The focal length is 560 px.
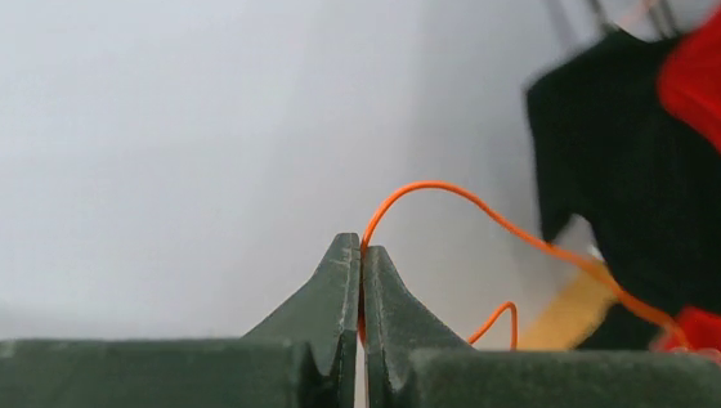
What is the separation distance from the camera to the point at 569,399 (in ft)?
0.109

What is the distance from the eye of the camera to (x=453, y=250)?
85.8 cm

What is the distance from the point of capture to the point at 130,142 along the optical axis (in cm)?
62.8

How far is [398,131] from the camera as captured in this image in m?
0.776

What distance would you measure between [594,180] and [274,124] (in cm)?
43.2

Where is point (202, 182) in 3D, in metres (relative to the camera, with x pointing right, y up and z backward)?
(-0.191, 0.027, -0.673)

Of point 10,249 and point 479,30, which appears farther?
point 479,30

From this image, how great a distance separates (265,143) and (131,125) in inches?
6.20

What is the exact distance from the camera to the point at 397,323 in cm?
9.0

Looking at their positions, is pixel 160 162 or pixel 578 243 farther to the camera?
pixel 578 243

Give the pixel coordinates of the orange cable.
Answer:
(506, 223)

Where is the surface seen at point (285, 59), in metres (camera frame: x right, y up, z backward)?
(-0.094, 0.180, -0.687)

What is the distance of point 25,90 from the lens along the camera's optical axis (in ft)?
1.878

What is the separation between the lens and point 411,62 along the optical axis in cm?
76.3

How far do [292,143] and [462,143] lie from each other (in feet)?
0.870

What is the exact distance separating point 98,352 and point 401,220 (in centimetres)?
77.4

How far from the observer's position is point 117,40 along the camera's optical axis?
1.973 ft

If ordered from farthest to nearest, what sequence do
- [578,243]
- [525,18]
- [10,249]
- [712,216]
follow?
[578,243] > [525,18] > [712,216] > [10,249]
